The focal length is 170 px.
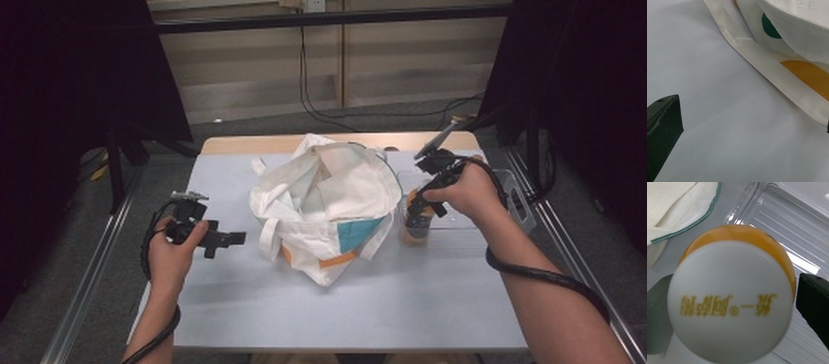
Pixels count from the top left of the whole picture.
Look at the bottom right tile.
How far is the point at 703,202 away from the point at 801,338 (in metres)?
0.194

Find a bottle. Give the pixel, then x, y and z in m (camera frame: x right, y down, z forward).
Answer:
(732, 307), at (-0.002, 0.013, 0.061)

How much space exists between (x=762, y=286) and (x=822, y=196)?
20.0 centimetres

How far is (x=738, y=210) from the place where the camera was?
20.8 centimetres

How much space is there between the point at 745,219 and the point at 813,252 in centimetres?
9.3

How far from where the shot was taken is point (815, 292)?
85 mm

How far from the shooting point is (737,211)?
8.18 inches

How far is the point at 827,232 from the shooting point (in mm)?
209

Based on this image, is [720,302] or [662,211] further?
[662,211]

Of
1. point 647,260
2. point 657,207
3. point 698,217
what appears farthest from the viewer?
point 647,260

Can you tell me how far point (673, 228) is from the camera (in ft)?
0.348

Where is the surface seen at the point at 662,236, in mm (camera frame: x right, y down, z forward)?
(-45, -22, 94)

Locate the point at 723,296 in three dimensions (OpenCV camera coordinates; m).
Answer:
(-0.006, 0.009, 0.061)

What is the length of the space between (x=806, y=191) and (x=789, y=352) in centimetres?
20.2

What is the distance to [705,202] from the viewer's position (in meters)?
0.104

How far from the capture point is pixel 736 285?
0.200 ft

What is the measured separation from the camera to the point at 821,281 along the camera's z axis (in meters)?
0.090

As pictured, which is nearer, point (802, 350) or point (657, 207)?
point (657, 207)
